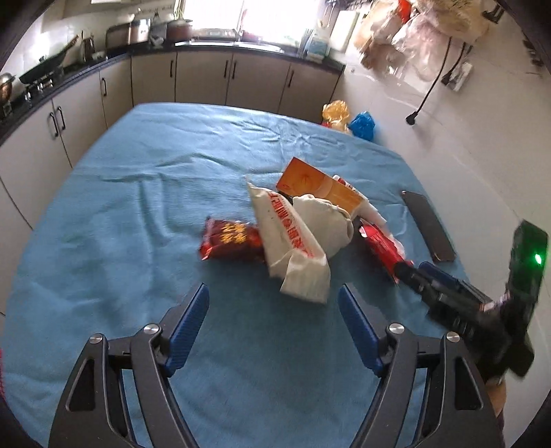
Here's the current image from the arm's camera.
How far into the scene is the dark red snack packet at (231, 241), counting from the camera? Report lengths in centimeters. It's roughly 17.4 centimeters from the lens.
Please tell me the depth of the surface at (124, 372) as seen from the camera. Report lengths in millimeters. It's about 107 millimeters away.
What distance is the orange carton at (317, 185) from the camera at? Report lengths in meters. It's 0.242 meters away.
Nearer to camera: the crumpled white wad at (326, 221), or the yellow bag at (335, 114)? It's the crumpled white wad.
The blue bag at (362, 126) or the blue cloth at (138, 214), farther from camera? Probably the blue bag.
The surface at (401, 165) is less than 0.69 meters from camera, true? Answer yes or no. Yes.
